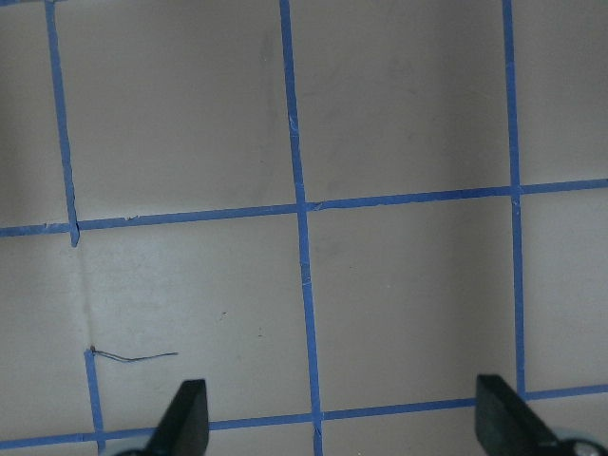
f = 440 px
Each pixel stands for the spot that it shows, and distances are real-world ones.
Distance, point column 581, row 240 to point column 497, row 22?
approx. 26.0 cm
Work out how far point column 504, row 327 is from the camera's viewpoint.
approx. 50.4 cm
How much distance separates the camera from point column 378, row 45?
approx. 47.1 cm
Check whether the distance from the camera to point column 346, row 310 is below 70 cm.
yes
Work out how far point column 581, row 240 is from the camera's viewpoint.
approx. 49.9 cm
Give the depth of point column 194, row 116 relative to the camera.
approx. 47.2 cm
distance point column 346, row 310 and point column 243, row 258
approx. 12.8 cm
